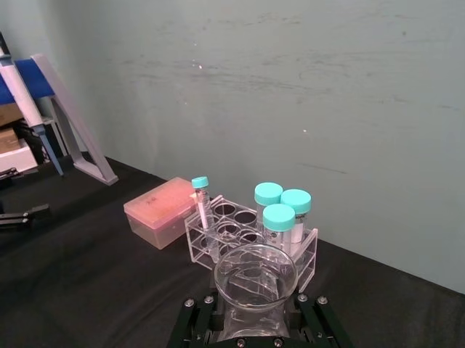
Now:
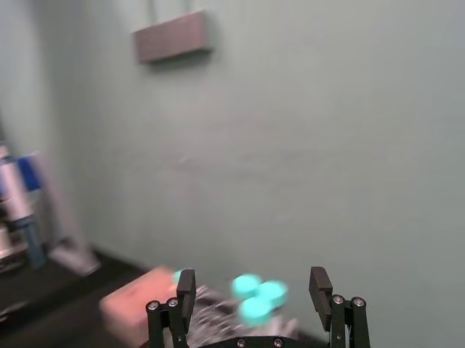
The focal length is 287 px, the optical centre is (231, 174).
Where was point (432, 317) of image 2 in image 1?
[426, 252]
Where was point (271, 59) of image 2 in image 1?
out of view
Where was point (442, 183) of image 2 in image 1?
[452, 120]
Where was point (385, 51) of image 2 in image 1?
out of view
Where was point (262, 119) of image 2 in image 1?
[261, 55]
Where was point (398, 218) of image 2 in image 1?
[401, 158]
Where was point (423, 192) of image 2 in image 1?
[430, 130]
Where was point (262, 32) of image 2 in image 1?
out of view
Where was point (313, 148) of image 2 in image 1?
[316, 85]
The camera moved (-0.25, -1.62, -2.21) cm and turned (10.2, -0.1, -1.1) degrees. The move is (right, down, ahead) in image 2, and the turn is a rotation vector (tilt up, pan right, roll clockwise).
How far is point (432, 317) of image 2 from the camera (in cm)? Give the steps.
Same point in image 1: (426, 252)
Lens distortion: small
With the camera's turn undone = (426, 252) rotated by (-10.2, 0.1, 1.1) degrees = (438, 315)
Shift in x = 438 - 432 = 6 px, too small to triangulate
Estimated depth ≈ 61.4 cm
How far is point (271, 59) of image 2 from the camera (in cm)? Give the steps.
Same point in image 1: out of view, so can't triangulate
Estimated depth ≈ 67.6 cm
